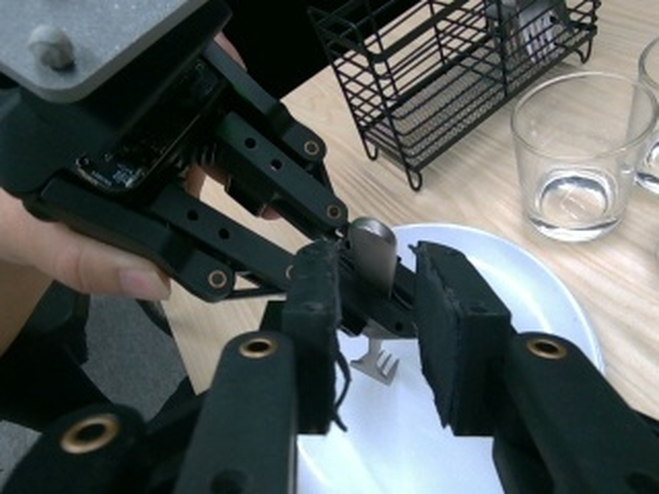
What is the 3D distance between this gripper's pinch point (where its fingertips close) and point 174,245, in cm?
5.6

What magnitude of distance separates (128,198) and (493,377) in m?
0.10

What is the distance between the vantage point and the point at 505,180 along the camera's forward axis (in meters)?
0.35

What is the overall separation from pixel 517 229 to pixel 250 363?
0.29 meters

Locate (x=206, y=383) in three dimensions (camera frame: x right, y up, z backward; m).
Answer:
(-0.091, -0.102, -0.334)

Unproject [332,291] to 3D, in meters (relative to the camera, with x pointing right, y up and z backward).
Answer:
(0.001, -0.008, -0.080)

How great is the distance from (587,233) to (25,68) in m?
0.30

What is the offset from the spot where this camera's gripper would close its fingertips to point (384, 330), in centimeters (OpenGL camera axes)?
(0.6, -2.0, -2.8)

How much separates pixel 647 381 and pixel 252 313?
262 mm

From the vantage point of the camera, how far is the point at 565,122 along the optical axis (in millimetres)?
290

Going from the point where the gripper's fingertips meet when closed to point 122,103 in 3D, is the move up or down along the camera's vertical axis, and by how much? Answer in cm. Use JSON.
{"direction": "up", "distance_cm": 3.6}

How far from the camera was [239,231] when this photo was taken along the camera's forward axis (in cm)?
12.9

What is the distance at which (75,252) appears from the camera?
133 mm

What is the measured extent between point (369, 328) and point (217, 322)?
0.25 metres

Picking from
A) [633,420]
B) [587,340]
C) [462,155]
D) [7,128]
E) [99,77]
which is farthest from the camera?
[462,155]

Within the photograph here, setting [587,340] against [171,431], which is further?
[587,340]

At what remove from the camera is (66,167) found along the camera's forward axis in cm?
11.5

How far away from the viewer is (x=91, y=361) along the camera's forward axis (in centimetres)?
134.0

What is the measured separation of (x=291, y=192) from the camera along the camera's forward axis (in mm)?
145

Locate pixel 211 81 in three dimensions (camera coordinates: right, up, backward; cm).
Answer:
(-3.4, 4.8, -13.0)

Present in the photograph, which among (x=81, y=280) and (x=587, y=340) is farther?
(x=587, y=340)

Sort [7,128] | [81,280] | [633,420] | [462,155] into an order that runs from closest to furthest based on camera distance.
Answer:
[633,420], [7,128], [81,280], [462,155]

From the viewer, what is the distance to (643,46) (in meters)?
0.38

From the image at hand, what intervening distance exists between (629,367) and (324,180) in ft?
0.68

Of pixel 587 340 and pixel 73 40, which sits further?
pixel 587 340

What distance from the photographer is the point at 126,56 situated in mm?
75

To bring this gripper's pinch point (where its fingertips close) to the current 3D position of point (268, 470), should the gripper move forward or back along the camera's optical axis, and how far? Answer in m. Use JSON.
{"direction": "back", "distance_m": 0.064}
